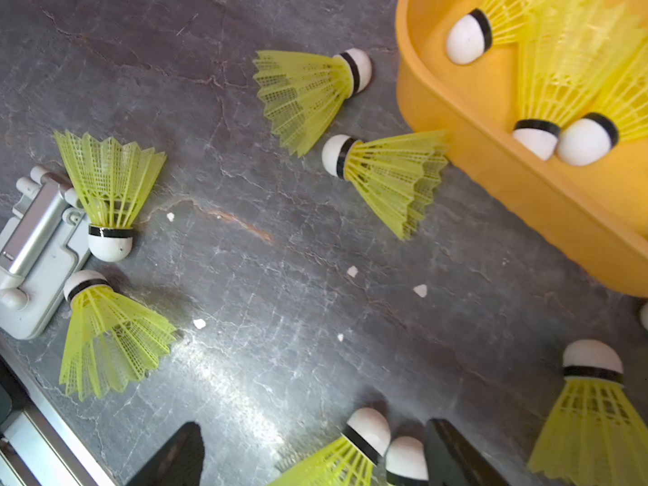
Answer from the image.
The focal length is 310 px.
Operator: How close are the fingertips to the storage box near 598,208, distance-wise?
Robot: about 164 millimeters
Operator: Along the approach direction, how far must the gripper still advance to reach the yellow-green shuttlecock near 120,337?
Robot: about 108 millimeters
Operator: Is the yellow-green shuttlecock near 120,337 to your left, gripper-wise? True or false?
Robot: true
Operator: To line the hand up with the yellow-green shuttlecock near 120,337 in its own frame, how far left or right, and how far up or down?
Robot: left by 137 millimeters, down by 50 millimeters
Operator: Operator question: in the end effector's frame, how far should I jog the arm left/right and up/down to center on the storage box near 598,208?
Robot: right by 136 millimeters, up by 45 millimeters
